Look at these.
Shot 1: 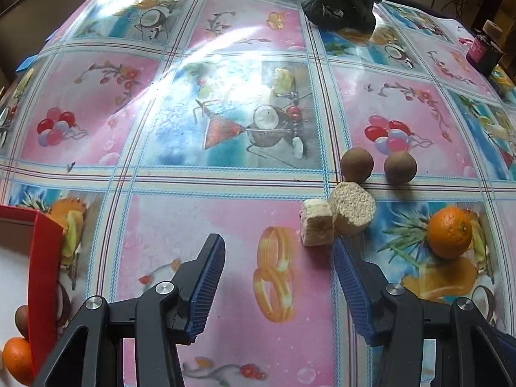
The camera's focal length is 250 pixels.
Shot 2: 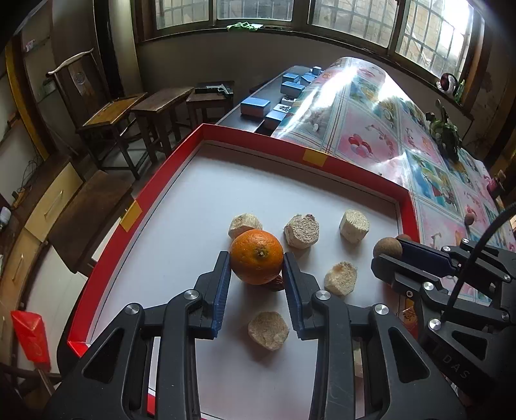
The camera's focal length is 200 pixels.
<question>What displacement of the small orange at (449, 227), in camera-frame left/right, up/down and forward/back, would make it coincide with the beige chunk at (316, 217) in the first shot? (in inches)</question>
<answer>3.3 inches left, then 0.4 inches up, then 0.0 inches back</answer>
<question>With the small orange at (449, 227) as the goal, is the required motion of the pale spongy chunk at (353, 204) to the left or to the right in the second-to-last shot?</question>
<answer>right</answer>
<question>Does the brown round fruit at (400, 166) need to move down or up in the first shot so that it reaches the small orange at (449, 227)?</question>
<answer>down</answer>
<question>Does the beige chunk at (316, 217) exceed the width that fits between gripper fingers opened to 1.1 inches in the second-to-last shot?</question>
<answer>no</answer>
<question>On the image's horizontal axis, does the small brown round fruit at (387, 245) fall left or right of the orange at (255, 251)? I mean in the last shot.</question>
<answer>right</answer>
